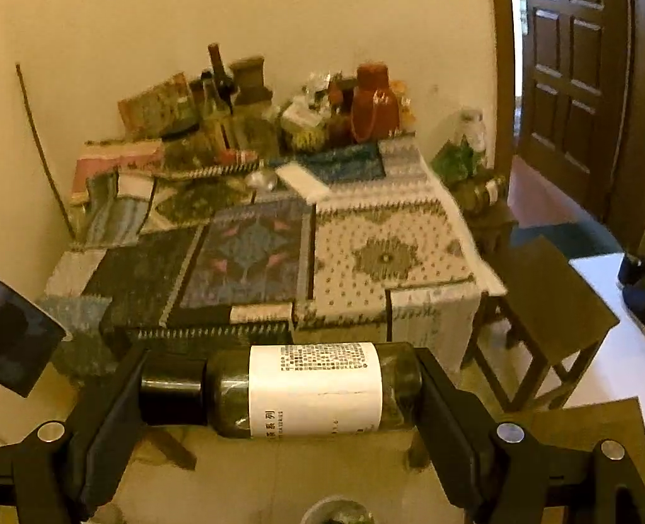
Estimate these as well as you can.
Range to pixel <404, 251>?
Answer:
21.0 inches from the camera.
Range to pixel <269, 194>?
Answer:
27.5 inches from the camera.
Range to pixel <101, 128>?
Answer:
38.5 inches from the camera.
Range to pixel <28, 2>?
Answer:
26.7 inches from the camera.
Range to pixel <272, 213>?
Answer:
25.8 inches from the camera.
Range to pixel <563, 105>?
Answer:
59.0 inches from the camera.
